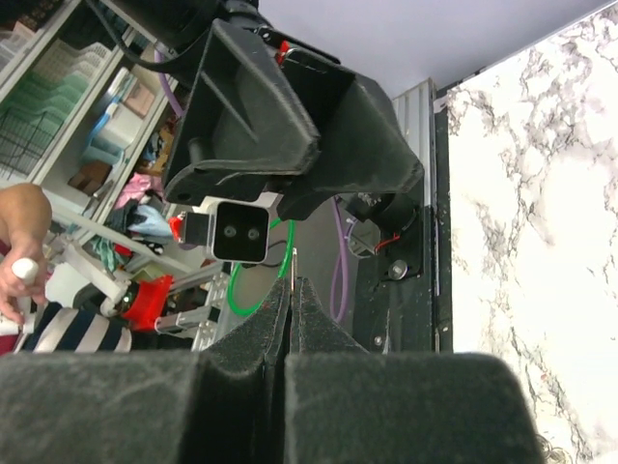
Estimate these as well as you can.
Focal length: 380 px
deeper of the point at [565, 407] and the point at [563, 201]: the point at [563, 201]
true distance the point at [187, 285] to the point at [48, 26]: 1.763 metres
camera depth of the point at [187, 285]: 1.026 metres
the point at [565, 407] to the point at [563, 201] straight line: 0.217 metres
